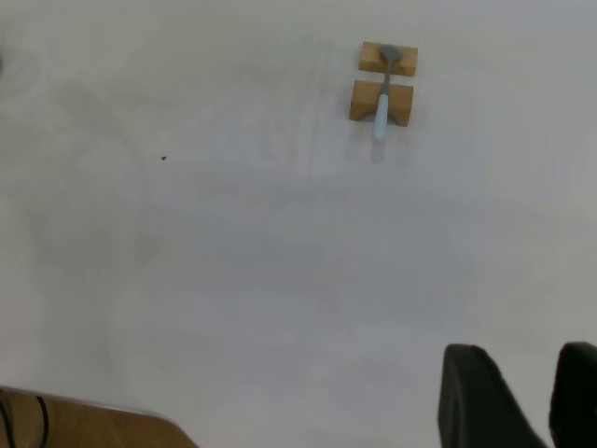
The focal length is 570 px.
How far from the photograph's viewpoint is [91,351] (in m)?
0.467

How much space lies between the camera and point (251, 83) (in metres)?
0.611

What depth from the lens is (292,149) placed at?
0.569 m

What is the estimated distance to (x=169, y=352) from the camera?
467mm

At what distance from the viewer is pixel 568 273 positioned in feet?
1.650

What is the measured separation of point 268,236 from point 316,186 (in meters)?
0.072

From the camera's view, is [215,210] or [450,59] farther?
[450,59]

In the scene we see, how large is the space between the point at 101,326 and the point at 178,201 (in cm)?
13.4

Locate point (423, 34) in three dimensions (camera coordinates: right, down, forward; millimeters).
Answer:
(145, -221, 648)

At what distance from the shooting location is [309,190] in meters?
0.544

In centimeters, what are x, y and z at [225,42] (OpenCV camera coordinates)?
(-7.8, -21.0, 64.1)

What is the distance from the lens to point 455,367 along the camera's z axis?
0.360 feet

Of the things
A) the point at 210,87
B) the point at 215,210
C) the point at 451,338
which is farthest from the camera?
the point at 210,87

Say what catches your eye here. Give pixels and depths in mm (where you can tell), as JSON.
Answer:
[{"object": "black cable", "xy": [45, 420]}, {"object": "spoon", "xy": [381, 103], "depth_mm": 551}]

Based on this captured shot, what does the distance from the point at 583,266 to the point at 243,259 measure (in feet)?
0.986

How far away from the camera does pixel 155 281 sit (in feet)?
1.633

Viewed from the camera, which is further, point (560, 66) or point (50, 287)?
point (560, 66)

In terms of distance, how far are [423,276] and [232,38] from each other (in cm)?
34.7
